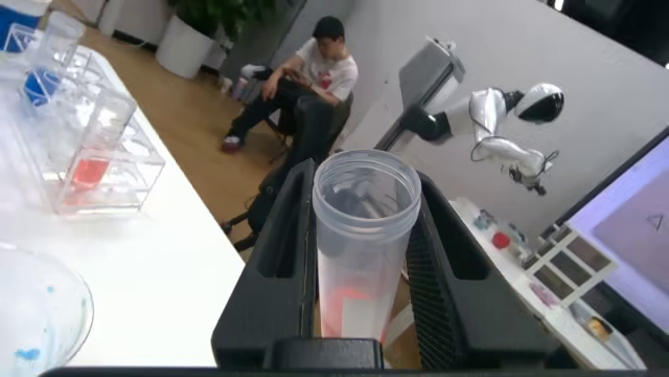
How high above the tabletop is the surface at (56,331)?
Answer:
roughly 9.9cm
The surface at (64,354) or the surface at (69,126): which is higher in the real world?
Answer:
the surface at (64,354)
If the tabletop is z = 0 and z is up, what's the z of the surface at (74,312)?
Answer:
roughly 10.1cm
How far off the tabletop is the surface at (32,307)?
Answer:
roughly 9.7cm
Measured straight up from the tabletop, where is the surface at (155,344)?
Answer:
roughly 0.0cm
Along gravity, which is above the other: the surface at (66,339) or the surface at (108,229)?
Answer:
the surface at (66,339)
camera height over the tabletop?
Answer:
roughly 27.9cm
